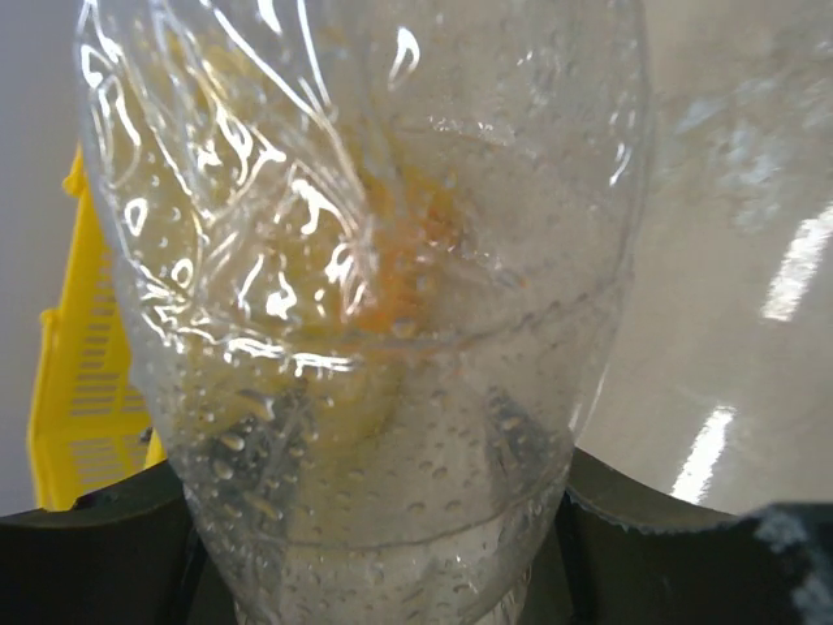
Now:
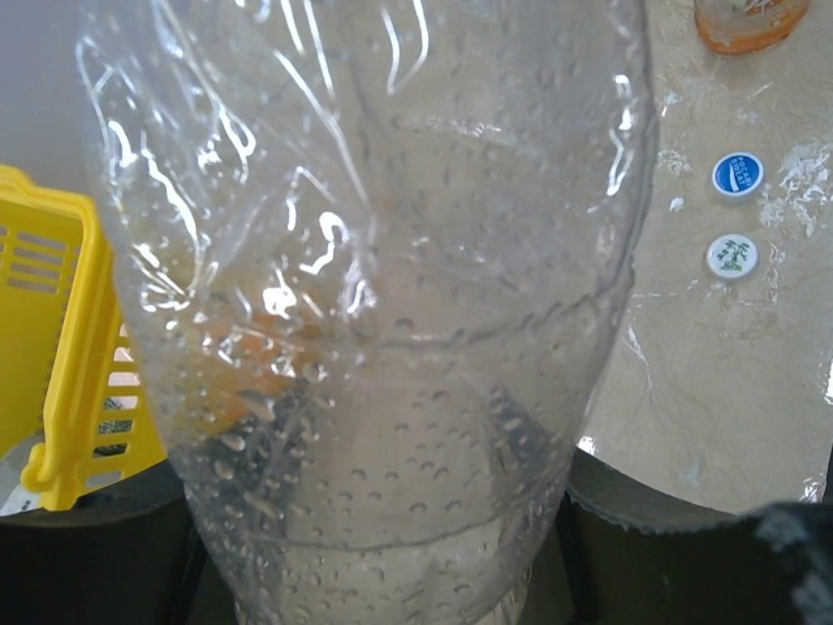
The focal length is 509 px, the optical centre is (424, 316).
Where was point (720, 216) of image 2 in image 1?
out of view
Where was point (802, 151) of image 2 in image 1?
out of view
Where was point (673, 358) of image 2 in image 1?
out of view
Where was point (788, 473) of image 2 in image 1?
out of view
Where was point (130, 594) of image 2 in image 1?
on the gripper
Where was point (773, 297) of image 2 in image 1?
out of view
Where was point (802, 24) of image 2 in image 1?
out of view
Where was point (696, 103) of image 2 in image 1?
out of view
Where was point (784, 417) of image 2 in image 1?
out of view
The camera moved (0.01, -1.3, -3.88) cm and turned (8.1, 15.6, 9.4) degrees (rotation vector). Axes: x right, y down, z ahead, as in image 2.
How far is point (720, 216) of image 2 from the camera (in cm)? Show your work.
Same point in image 1: out of view, so can't triangulate
Estimated depth ≈ 33.8 cm
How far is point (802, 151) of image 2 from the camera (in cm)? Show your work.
Same point in image 1: out of view, so can't triangulate
Estimated depth ≈ 31.9 cm
